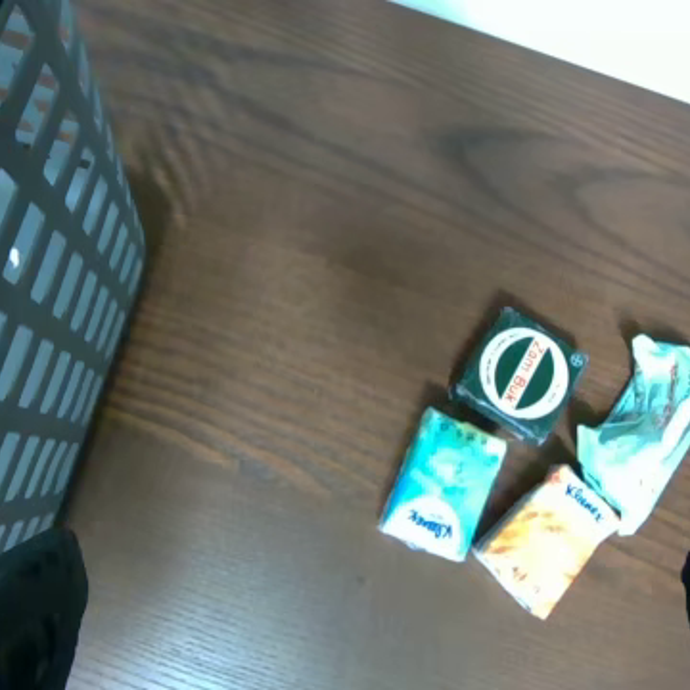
Which way is the mint packet at <455, 457>, left or right of the gripper jaws?
(1) right
(2) left

(1)

Relative to my gripper, is the soft green-and-white packet at <629, 451> on the left or the right?
(1) left
(2) right

(2)

If the hand keeps moving straight where it points, how far until the fingertips are level with the mint packet at <455, 457>?
(1) 0.222 metres
(2) 0.381 metres

(1)

Is the soft green-and-white packet at <629, 451> still farther away than 0.1 metres along the line the tool tip is pointing?
(1) No
(2) Yes

(2)

